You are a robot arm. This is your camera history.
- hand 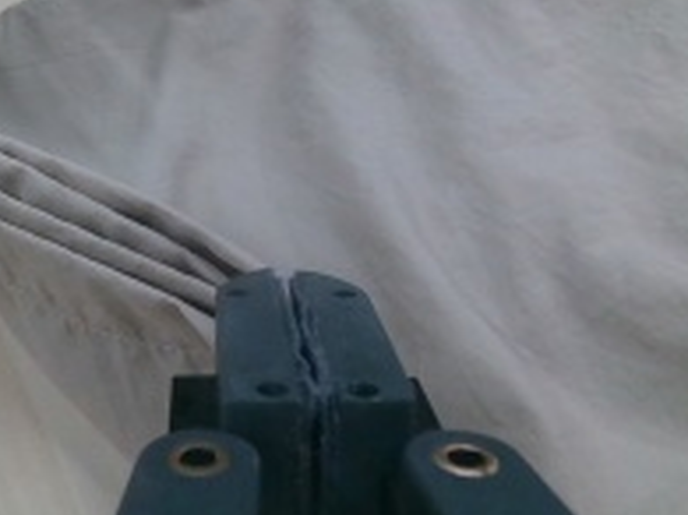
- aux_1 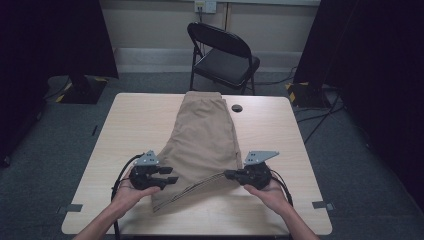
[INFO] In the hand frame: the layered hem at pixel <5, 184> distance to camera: 22.4 cm
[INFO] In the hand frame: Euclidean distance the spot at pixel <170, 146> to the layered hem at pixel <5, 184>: 5.5 cm
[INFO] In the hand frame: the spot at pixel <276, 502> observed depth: 7.9 cm
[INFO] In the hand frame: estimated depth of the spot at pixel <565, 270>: 21.4 cm
